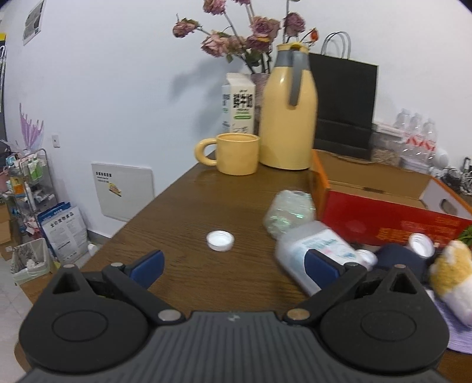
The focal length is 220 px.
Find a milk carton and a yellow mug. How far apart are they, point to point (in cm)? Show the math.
Milk carton: at (238, 89), depth ≈ 54.7 cm
Yellow mug: at (236, 149), depth ≈ 45.2 cm
Gap in the image plane ≈ 19.1 cm
Depth gap = 54.7 − 45.2 = 9.5 cm
Distance = √(gap in the image plane² + depth gap²) = √(19.1² + 9.5²) = 21.3 cm
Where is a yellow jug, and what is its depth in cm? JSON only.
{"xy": [289, 110], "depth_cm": 46.0}
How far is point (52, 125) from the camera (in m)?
0.99
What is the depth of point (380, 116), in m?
0.61
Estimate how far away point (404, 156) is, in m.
0.58
